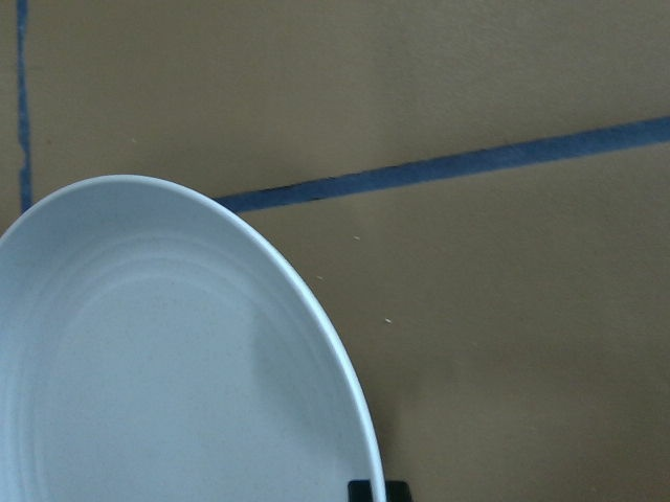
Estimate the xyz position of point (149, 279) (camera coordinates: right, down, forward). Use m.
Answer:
(-0.078, 0.013, 0.202)

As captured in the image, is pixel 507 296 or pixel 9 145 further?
pixel 9 145

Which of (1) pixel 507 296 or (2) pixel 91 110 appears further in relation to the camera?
(2) pixel 91 110

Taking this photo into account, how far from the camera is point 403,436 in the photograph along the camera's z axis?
215 mm

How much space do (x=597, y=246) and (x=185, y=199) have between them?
0.542 ft

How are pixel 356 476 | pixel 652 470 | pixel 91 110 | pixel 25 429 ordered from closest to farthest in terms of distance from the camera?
pixel 356 476, pixel 652 470, pixel 25 429, pixel 91 110

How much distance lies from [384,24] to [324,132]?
0.192 ft

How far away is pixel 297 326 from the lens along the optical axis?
17.2 centimetres

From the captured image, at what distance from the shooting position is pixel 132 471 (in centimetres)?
20.7

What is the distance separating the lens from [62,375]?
0.727ft

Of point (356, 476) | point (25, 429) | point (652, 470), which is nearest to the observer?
point (356, 476)

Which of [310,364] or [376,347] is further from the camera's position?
[376,347]

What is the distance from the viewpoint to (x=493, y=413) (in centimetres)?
20.5

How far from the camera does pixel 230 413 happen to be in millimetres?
190

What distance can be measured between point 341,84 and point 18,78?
0.721 ft

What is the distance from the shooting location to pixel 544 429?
0.651 ft

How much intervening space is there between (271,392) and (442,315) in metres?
0.082

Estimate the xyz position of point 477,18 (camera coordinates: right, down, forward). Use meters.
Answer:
(0.064, -0.105, 0.219)

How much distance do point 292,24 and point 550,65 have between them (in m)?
0.127

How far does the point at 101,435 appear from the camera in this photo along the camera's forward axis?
8.44 inches

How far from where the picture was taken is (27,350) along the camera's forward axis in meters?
0.225

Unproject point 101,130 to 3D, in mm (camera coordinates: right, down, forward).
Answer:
(-138, -70, 284)

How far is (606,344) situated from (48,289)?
0.240 meters
